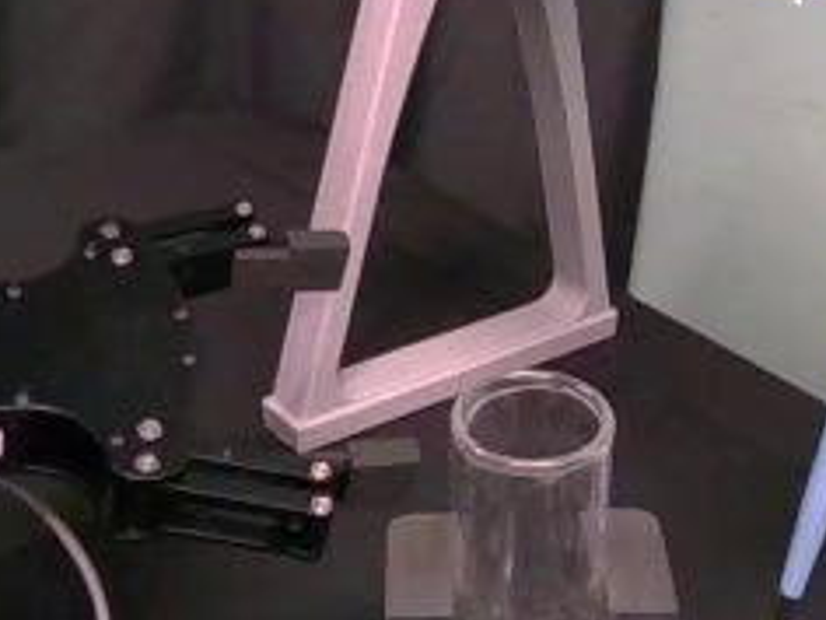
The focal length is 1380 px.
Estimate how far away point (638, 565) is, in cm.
14.8
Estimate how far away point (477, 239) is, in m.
0.698
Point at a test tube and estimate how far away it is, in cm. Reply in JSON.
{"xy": [533, 432], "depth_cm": 14.3}
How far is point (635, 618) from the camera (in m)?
0.143
